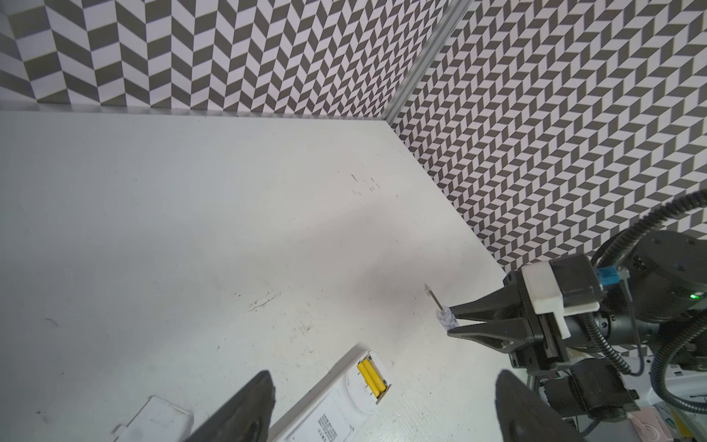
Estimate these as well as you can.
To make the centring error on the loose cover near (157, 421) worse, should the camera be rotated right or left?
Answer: right
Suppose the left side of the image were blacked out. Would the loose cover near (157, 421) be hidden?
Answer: yes
